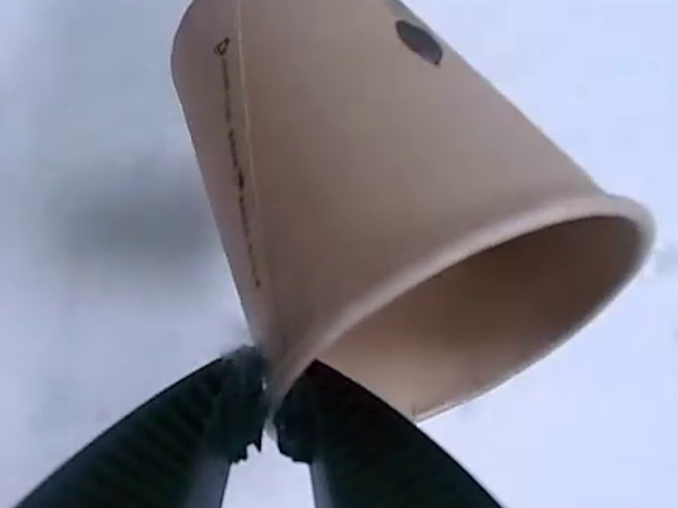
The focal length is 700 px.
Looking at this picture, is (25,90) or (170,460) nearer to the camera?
(170,460)

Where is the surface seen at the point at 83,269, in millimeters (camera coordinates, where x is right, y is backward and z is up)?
(-80, -217, -5)

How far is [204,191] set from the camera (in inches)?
8.94

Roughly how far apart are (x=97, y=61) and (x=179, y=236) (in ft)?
0.200

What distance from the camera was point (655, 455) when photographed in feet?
0.915

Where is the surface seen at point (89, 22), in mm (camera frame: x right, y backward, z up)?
(-78, -215, 73)

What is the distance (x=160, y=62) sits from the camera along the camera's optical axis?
0.727ft

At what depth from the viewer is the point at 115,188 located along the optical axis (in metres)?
0.219

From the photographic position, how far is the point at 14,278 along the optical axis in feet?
0.695

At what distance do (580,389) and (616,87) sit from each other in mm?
112

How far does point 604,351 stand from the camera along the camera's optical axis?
270 mm

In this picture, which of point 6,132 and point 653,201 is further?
point 653,201

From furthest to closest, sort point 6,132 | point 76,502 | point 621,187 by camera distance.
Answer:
point 621,187 → point 6,132 → point 76,502

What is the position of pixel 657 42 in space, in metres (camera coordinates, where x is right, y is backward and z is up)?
(0.118, -0.273, 0.079)

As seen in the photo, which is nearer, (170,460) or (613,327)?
(170,460)

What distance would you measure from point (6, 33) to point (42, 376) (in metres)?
0.106

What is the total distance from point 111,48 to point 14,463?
133mm

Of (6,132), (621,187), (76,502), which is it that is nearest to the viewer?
(76,502)

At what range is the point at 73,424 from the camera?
21.8 cm

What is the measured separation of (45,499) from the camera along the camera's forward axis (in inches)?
3.45

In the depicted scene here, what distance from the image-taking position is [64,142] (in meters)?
0.214

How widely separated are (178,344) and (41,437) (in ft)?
0.165
